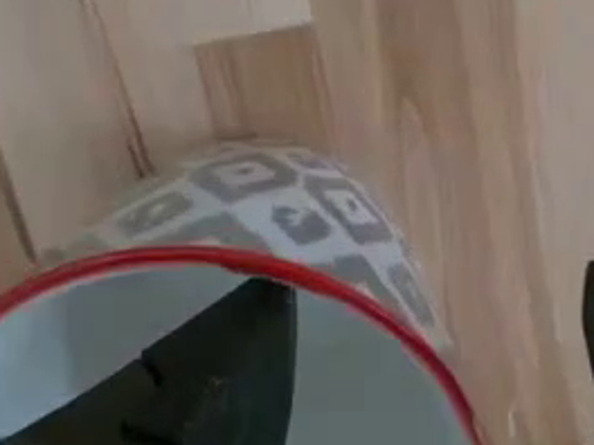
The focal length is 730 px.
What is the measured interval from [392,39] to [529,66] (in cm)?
3.7

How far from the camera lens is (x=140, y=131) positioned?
196mm

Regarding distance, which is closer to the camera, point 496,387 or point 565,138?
point 565,138

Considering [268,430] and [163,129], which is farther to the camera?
[163,129]

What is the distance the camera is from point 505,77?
185 millimetres

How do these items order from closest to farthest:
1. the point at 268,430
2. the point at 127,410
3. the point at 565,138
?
the point at 127,410 → the point at 268,430 → the point at 565,138

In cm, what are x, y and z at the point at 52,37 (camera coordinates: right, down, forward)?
(-6.1, -4.7, 18.9)

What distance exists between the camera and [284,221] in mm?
119

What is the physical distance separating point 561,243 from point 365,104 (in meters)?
0.068

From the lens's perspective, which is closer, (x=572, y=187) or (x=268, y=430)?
(x=268, y=430)

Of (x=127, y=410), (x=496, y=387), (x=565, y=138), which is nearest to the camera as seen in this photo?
(x=127, y=410)

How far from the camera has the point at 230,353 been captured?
0.077 meters

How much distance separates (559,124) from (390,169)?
0.047m

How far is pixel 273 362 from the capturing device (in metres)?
0.088

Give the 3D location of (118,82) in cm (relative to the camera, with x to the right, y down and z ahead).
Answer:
(-4.6, -3.7, 19.2)

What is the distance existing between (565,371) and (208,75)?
134 millimetres

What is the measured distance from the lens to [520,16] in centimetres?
18.0

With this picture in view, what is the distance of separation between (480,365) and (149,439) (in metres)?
0.169

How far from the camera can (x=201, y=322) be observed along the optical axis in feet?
0.279

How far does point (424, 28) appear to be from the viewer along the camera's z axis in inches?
7.18

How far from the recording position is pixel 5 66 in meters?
0.193

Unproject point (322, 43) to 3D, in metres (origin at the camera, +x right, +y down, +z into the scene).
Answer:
(0.007, -0.046, 0.186)

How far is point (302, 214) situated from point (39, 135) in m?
0.102
